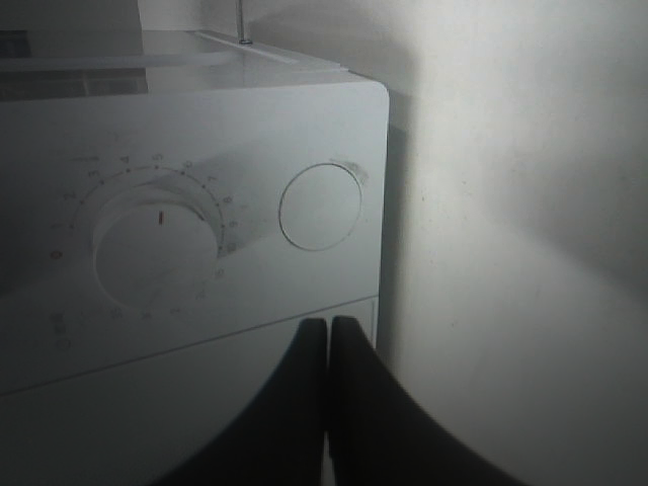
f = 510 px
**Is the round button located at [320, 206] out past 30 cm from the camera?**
no

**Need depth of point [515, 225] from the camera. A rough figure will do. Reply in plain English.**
That's 17 cm.

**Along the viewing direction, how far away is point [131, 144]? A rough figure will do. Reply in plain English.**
Maybe 16 cm.

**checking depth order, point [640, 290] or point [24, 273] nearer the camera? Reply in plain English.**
Going with point [640, 290].

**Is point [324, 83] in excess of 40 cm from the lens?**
no

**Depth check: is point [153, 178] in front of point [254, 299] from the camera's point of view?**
yes

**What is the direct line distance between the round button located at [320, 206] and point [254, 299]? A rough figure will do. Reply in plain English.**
~4 cm

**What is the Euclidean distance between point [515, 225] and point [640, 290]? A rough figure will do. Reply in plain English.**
About 4 cm, straight-line.

